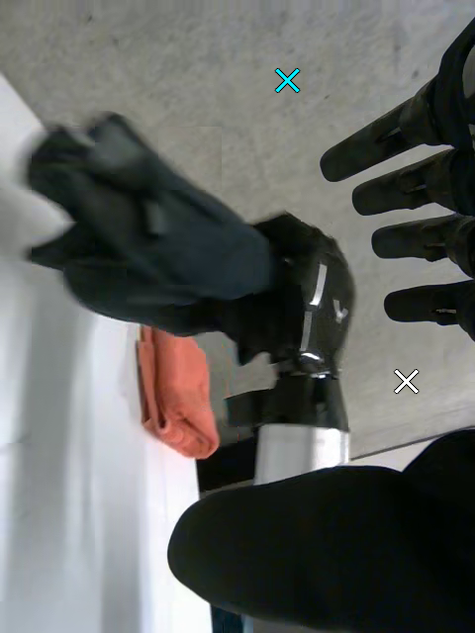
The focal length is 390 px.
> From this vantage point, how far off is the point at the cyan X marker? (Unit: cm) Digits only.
62.6
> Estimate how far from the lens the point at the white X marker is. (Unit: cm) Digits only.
169.0
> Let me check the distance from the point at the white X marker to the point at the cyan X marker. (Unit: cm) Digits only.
142.0
